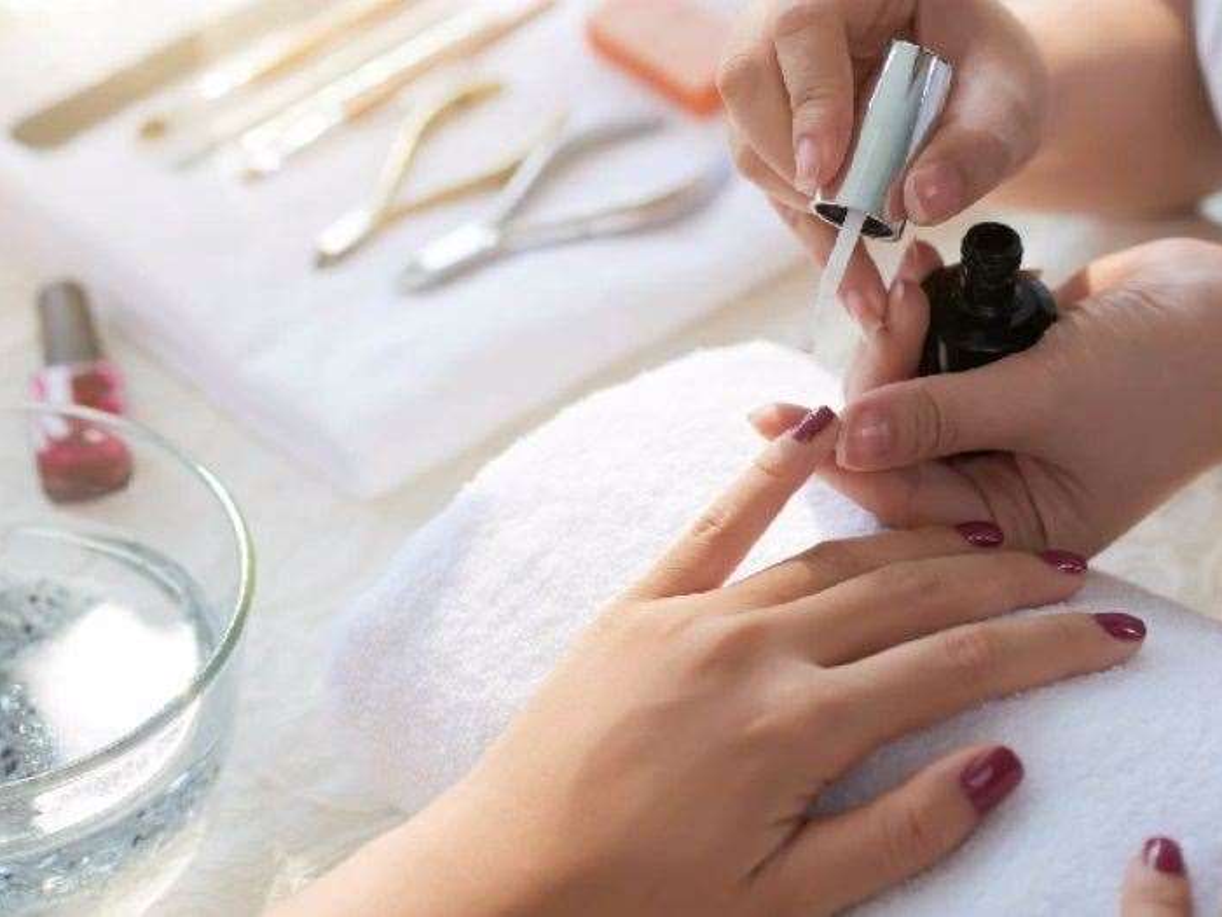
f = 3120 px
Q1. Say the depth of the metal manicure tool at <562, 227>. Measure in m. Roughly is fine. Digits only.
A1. 0.94

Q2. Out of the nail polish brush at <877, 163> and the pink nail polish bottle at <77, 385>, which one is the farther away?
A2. pink nail polish bottle

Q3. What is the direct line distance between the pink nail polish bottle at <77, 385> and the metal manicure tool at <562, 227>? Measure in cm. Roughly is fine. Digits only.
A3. 15

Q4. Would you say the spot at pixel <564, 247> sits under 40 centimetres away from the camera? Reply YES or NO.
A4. NO

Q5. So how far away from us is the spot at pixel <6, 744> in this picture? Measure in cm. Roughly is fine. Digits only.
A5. 77

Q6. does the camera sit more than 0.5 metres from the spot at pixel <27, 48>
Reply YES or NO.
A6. YES

